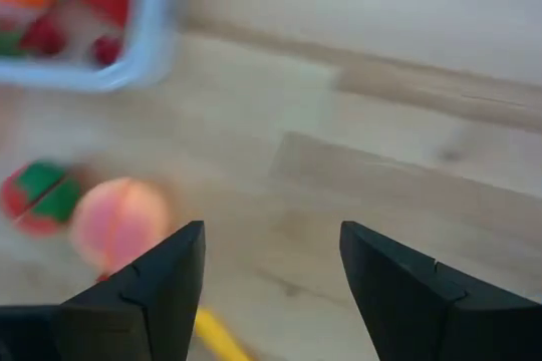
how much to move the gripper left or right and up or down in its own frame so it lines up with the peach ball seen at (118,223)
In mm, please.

Shift 78 mm left and 25 mm down.

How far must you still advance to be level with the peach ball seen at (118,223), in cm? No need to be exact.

Around 5 cm forward.

